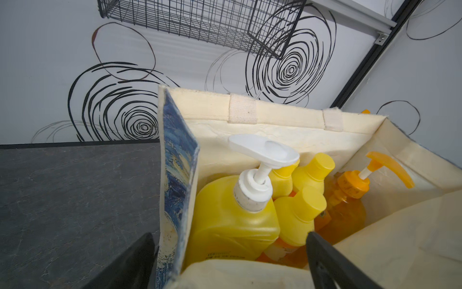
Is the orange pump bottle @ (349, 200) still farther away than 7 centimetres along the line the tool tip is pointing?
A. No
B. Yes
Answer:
B.
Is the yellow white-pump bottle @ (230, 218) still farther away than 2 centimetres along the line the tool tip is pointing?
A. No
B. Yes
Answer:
B.
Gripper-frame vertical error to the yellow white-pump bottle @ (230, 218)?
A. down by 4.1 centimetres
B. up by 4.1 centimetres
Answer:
A.
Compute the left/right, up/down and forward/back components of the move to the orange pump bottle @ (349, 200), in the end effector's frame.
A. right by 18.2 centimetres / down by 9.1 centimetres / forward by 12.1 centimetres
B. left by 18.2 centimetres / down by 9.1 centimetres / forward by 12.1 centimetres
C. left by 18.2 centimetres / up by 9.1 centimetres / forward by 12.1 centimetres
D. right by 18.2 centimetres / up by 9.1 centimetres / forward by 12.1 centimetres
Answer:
A.
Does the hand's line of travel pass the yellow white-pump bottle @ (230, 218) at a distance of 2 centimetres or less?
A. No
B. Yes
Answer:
A.
